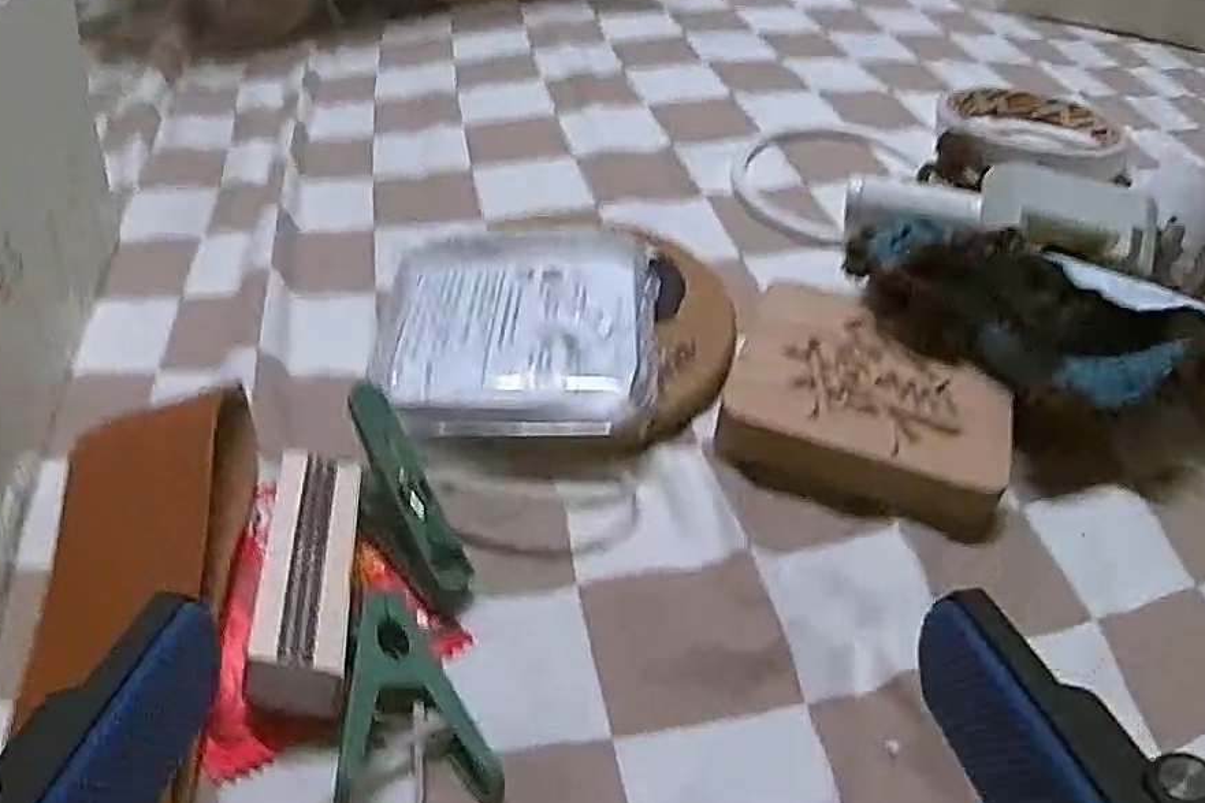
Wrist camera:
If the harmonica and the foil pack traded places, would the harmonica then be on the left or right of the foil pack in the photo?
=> right
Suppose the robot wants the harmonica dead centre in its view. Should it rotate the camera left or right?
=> left
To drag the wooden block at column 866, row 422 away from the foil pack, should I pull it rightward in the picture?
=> yes
